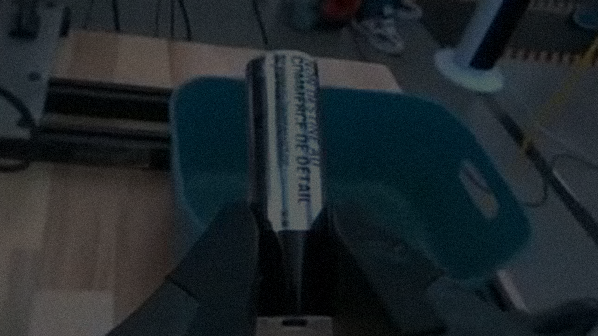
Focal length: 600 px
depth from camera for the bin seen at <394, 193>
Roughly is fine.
46 centimetres

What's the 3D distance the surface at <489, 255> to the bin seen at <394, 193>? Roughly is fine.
10 centimetres

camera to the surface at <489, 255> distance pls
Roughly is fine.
38 centimetres

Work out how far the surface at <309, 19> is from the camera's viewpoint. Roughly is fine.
239 centimetres

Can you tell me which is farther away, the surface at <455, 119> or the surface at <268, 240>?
the surface at <455, 119>

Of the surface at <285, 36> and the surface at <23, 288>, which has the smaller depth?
the surface at <23, 288>

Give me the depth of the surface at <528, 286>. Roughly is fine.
172 centimetres

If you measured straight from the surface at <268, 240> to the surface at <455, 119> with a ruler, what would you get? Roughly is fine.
35 centimetres

